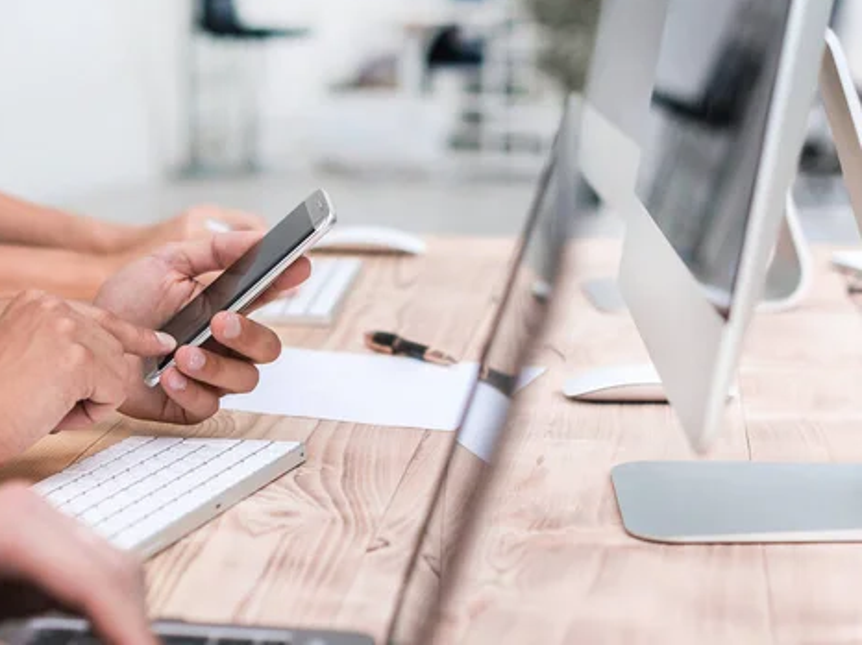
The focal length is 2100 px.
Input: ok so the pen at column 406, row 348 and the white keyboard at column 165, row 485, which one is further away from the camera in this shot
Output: the pen
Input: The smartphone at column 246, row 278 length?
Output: 0.14 metres
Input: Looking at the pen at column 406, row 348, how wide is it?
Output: 0.01 metres
